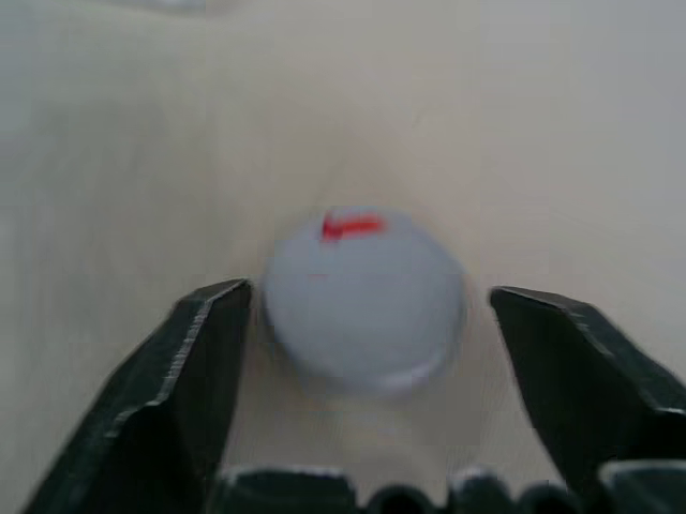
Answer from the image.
- the point at column 369, row 346 vs the point at column 217, row 140 farther: the point at column 217, row 140
- the point at column 326, row 278 distance to camera: 9.4 cm
- the point at column 298, row 313 depth estimate: 9.0 cm
- the point at column 242, row 381 depth value: 9.3 cm
- the point at column 390, row 351 z-depth: 8.6 cm
- the point at column 283, row 271 camera range: 9.5 cm
